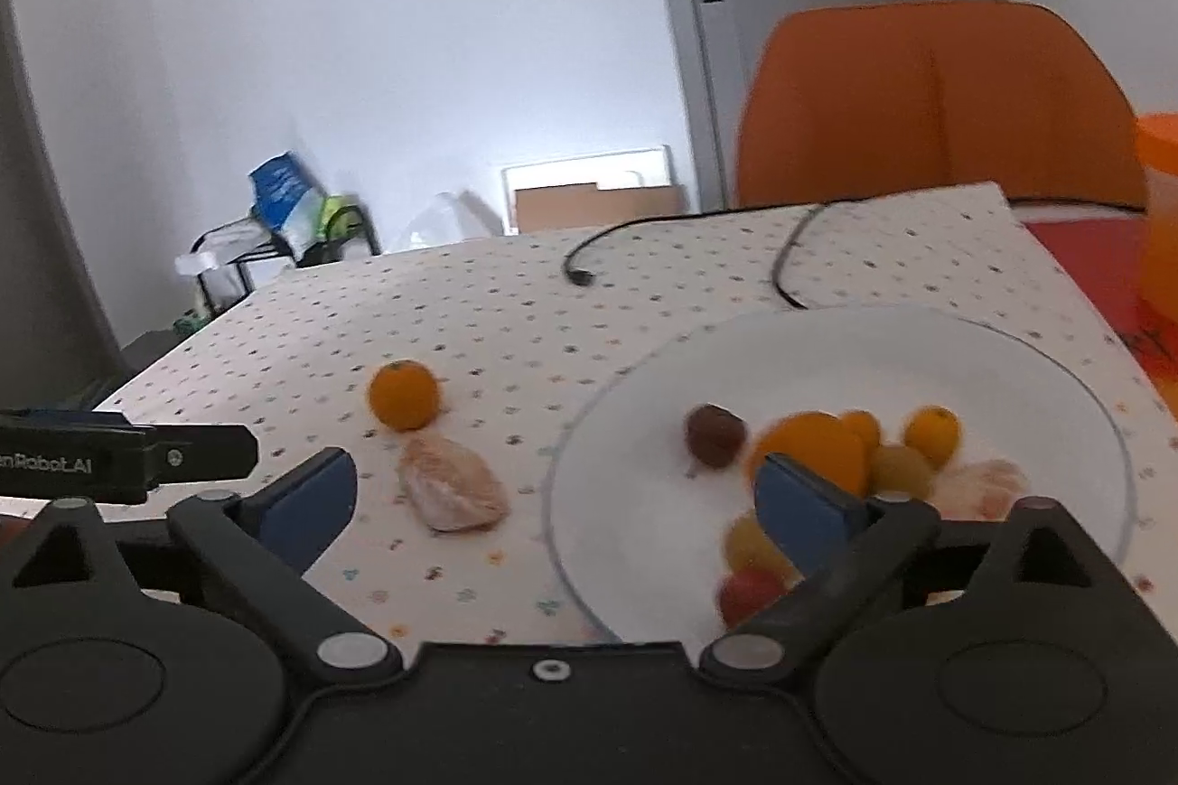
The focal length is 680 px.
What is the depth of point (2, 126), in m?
1.94
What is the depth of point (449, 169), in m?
1.92
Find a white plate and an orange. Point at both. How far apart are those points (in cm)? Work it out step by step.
White plate: pixel (635, 533), depth ≈ 22.9 cm
Orange: pixel (405, 398), depth ≈ 34.2 cm
Offset in the image plane ≈ 11.0 cm
Depth offset = 34.2 - 22.9 = 11.3 cm
Distance = √(offset in the image plane² + depth offset²) = √(11.0² + 11.3²) = 15.8 cm
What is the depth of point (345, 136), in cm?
196.4
